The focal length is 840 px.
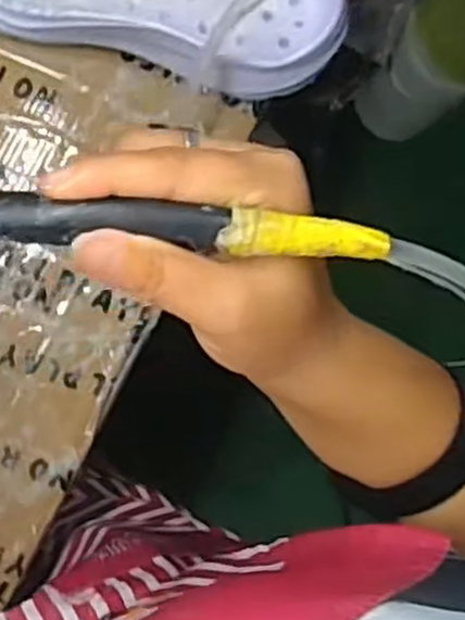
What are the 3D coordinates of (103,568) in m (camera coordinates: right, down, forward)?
(-0.073, 0.147, 0.459)

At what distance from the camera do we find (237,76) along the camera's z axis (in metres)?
0.497

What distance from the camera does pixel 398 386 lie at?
33.6 centimetres

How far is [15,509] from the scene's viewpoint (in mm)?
459

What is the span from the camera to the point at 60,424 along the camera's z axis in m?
0.474

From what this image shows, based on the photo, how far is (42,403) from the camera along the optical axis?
47.3 centimetres

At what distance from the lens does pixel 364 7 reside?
24.46 inches

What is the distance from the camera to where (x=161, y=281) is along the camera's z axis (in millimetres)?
262

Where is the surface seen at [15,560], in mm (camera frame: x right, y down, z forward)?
(-123, 143, 454)

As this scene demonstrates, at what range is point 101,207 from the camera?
26.1cm

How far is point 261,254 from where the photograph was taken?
26.9cm
